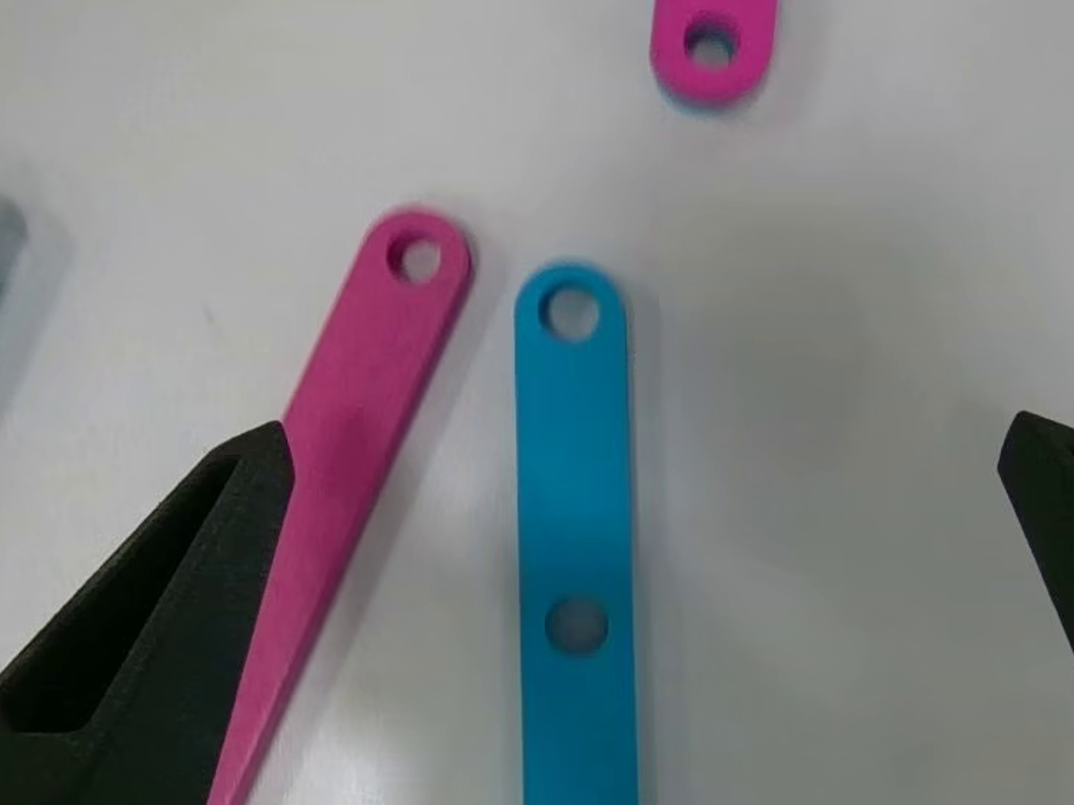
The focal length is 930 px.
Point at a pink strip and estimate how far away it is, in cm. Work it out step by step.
Position in the image: (698, 10)
Edges: (653, 27), (773, 37)
Apparent size = √((773 - 653)² + (37 - 27)²) = 120 px
Physical size ≈ 2.0 cm
Depth = focal length · physical size / apparent size = 930 · 2.0 / 120 = 15.5 cm
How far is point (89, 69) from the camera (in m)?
0.166
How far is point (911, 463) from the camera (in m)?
0.155
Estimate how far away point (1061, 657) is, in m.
0.151
